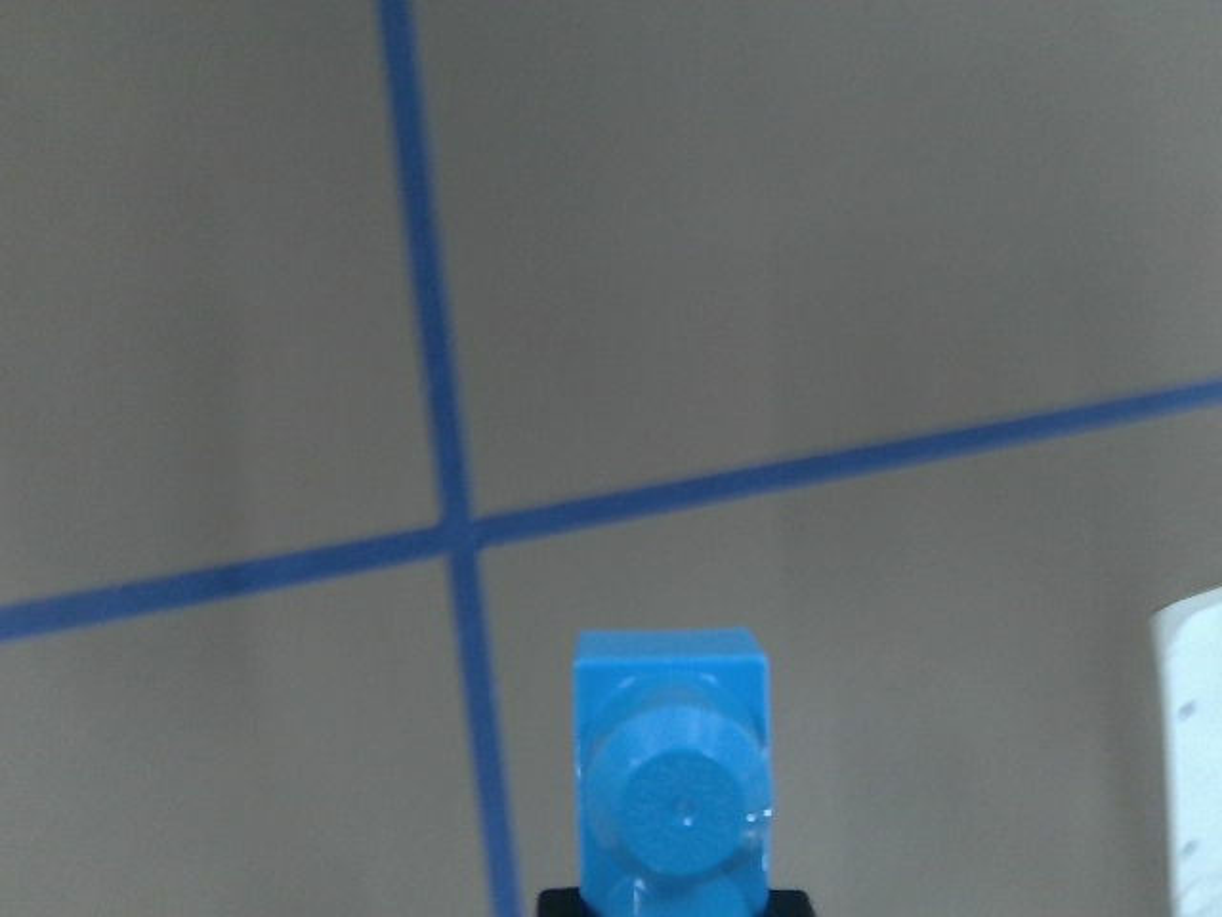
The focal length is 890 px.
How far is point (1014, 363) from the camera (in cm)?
35.0
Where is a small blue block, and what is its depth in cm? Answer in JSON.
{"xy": [673, 702], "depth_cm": 15.4}
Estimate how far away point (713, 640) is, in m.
0.17
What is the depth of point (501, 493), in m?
0.29
